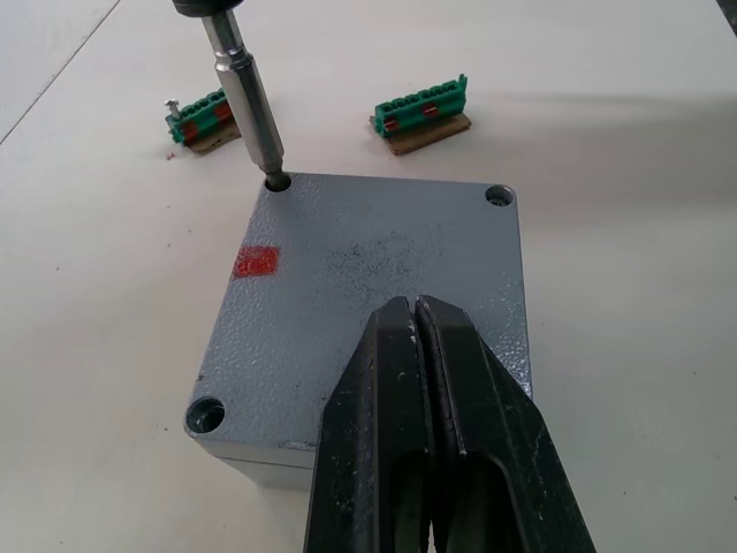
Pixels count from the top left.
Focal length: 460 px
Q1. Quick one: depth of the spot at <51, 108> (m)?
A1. ~0.216 m

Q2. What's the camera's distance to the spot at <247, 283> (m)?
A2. ~0.101 m

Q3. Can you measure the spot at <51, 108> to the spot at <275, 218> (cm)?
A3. ~18.1 cm

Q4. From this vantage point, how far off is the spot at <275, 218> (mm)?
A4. ~109 mm

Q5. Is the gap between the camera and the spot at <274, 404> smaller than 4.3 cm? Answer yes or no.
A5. no

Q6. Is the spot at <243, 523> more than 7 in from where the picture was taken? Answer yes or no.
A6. no

